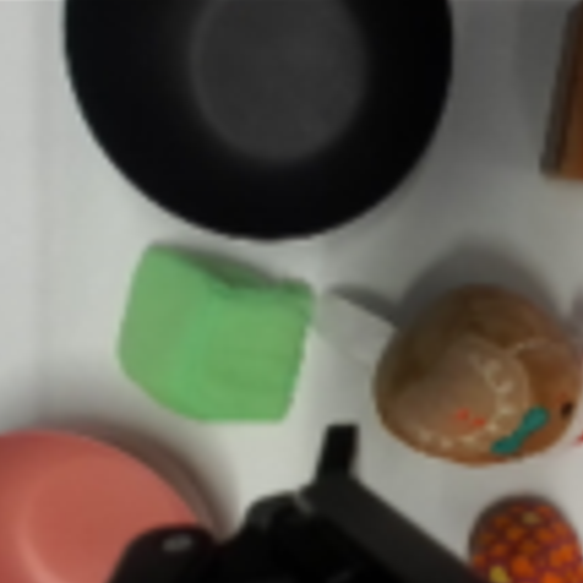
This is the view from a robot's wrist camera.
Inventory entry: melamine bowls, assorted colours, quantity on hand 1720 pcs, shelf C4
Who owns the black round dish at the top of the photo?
The photo can't show who owns the black dish, so I can't tell.
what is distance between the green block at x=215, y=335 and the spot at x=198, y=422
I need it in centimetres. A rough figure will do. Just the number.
8
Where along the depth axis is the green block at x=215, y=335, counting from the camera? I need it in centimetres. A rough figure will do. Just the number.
35
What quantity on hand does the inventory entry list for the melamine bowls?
1720 pcs
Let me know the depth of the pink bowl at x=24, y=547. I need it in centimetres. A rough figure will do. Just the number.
43
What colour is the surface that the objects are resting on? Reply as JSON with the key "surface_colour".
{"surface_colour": "white"}
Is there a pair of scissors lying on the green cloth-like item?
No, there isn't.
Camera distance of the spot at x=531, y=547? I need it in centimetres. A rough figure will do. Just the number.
34
